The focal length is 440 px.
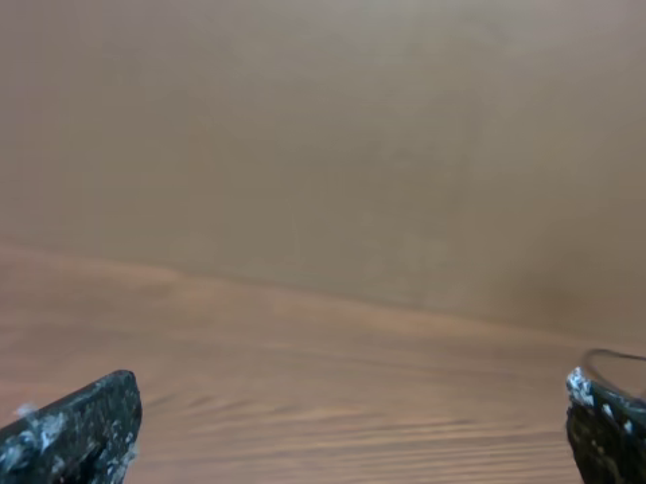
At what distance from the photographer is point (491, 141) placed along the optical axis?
2.046 ft

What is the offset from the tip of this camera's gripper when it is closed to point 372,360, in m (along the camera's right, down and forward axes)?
(0.052, 0.109, 0.427)

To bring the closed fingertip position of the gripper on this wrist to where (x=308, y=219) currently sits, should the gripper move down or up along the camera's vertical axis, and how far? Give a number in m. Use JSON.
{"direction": "up", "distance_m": 0.066}

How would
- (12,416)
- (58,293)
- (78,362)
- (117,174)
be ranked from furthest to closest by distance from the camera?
(117,174)
(58,293)
(78,362)
(12,416)

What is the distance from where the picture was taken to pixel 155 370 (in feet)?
1.390

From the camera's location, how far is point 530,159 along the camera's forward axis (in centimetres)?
63.9

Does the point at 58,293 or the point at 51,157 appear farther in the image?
the point at 51,157

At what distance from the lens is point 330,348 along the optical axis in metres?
0.527

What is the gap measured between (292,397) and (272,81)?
0.383 metres

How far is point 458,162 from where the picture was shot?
62.8 centimetres

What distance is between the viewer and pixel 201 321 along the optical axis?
0.519 m

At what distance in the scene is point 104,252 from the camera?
613 mm

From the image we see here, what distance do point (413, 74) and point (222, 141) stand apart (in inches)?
10.61

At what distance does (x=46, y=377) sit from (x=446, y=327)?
0.495 m

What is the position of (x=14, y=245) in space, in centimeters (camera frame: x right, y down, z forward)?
(-39.1, 0.4, 58.9)

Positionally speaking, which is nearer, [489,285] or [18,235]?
[18,235]

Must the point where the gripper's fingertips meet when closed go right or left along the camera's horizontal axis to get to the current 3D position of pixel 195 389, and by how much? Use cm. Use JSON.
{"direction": "left", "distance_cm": 12.3}

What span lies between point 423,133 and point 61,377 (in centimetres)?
50.3

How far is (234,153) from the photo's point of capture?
590 mm

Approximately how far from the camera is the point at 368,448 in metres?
0.386

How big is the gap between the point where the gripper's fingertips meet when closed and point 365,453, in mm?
325

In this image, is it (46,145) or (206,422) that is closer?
(206,422)

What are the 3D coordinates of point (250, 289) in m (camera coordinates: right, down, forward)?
(-0.098, 0.066, 0.619)

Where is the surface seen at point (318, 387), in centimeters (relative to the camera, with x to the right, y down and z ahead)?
(-0.4, 15.0, 45.1)

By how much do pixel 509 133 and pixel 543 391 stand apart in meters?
0.363

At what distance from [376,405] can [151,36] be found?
1.620 feet

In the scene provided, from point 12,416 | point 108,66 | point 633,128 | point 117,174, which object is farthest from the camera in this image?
point 633,128
